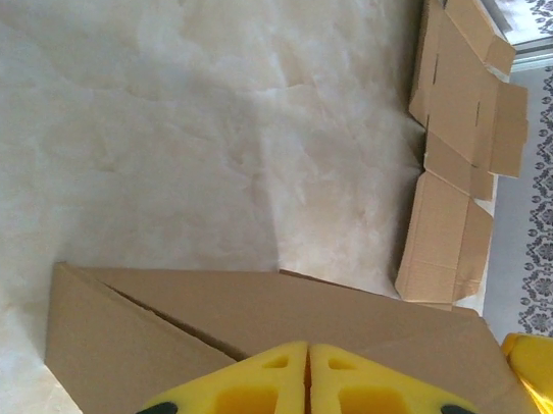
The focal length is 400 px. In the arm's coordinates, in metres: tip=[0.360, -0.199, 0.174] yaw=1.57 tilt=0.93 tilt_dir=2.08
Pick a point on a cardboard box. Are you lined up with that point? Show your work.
Cardboard box: pixel (133, 332)
Spot straight below the gripper: (199, 323)
Gap right in the picture ~ -0.008 m
Gap up in the picture ~ -0.008 m
Picture right, in the arm's axes = (cos(yaw), sin(yaw)) = (cos(1.57), sin(1.57)) = (0.001, 1.000)
Picture up, in the arm's axes = (-sin(yaw), cos(yaw)) = (-1.000, 0.001)
Move = gap right * picture right + gap up * picture up = -0.008 * (0.001, 1.000) + (-0.008) * (-1.000, 0.001) = (0.008, -0.008) m
New position = tip + move = (0.360, -0.199) + (0.008, -0.008) = (0.368, -0.207) m
Length of the move = sqrt(0.008**2 + (-0.008)**2) = 0.011 m
Lined up (within 0.02 m)? 0.011 < 0.02, so yes
